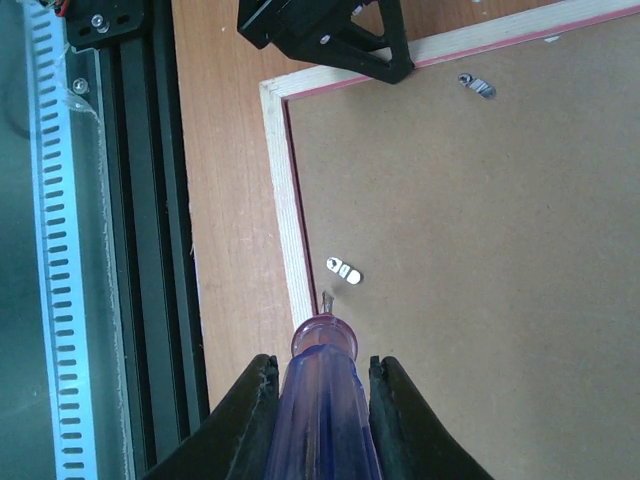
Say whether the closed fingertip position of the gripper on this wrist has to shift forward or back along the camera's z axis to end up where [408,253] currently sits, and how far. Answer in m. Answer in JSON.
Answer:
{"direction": "forward", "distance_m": 0.144}

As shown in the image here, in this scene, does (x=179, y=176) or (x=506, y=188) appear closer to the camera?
(x=506, y=188)

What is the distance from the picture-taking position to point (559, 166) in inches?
8.75

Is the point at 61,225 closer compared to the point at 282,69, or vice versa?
the point at 282,69

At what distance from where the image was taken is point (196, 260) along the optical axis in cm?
28.3

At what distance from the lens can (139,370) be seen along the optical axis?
286mm

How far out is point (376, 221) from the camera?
0.804 ft

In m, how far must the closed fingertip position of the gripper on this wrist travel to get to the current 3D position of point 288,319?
0.173

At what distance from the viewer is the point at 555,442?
21.7 centimetres

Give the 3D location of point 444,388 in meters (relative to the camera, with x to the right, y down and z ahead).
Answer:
(0.074, 0.089, 0.232)

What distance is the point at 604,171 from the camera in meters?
0.217

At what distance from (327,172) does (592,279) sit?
166mm

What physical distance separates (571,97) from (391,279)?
0.148 m

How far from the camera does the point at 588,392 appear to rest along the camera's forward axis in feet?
0.703

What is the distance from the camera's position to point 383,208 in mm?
244

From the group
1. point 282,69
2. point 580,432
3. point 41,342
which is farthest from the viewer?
point 41,342

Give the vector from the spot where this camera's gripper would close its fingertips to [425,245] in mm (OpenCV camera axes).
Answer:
(63, -28, 142)

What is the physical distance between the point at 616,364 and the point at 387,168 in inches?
6.62

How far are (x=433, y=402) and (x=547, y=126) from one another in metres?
0.175

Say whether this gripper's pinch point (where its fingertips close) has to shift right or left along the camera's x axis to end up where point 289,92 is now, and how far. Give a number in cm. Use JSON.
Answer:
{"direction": "left", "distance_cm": 2.2}

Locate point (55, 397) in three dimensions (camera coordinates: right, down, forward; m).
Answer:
(-0.206, 0.124, 0.301)

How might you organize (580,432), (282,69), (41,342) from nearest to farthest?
(580,432)
(282,69)
(41,342)

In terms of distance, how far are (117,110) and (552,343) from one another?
338 millimetres

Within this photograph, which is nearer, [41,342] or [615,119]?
[615,119]

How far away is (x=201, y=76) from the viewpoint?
288mm

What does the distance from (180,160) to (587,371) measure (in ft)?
0.967

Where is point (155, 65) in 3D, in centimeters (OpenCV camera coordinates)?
(-12.8, -13.4, 30.2)
